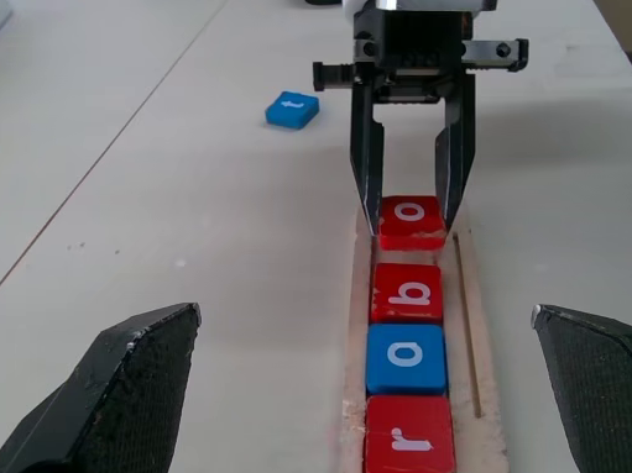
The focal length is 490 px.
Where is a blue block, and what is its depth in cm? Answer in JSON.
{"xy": [291, 110], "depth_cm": 34.5}
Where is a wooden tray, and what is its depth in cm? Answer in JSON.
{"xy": [480, 357], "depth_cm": 20.0}
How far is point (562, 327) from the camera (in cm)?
9.2
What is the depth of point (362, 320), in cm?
21.9
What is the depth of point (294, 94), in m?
0.36
